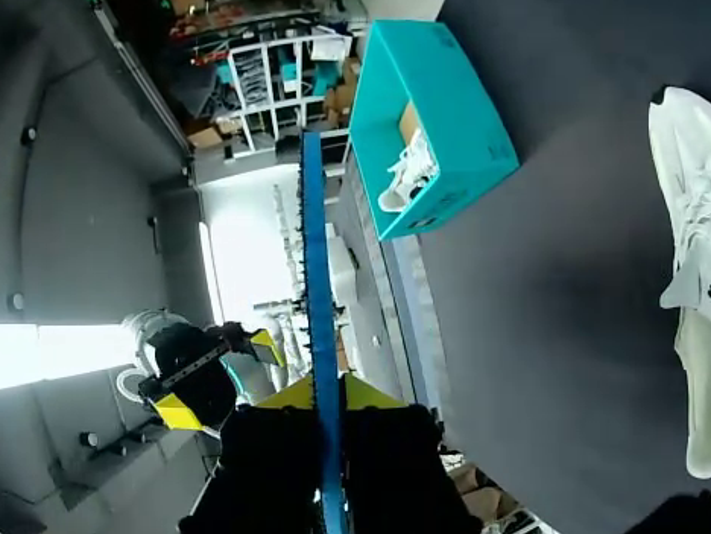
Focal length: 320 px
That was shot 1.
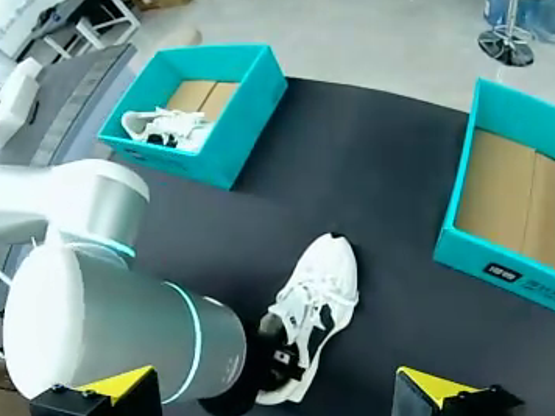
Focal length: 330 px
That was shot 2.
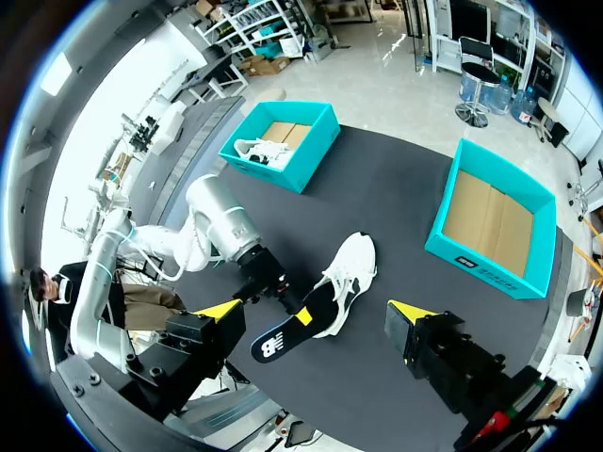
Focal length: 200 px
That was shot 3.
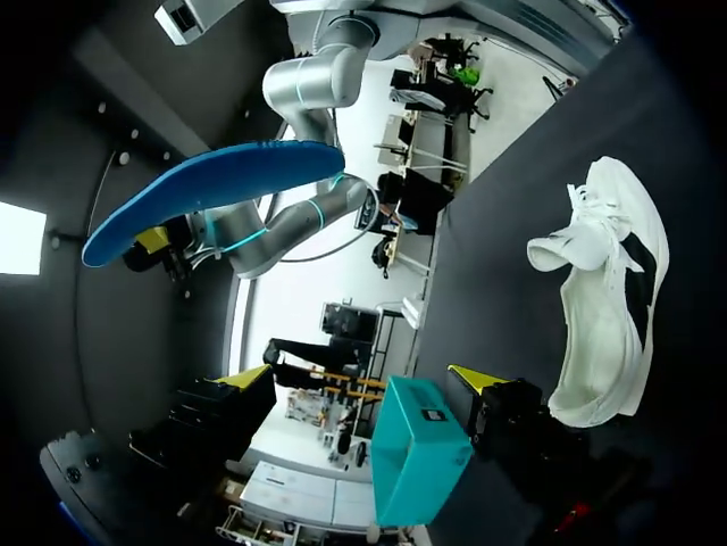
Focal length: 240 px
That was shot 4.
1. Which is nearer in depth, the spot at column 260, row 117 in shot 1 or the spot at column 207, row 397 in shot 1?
the spot at column 207, row 397 in shot 1
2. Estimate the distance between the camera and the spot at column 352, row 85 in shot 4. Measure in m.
0.34 m
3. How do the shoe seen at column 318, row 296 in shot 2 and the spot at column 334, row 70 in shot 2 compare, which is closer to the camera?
the shoe seen at column 318, row 296 in shot 2
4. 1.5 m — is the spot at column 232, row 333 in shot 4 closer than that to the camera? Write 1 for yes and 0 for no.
0
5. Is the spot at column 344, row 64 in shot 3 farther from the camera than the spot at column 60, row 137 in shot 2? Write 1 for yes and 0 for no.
1
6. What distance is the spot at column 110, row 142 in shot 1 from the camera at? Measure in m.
3.04 m
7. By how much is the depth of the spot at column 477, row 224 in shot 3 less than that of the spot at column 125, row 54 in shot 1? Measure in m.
1.75 m
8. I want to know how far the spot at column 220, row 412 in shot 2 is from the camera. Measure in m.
0.31 m
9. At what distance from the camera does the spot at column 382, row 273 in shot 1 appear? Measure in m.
1.37 m
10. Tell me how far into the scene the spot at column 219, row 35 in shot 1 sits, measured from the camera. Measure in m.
2.33 m
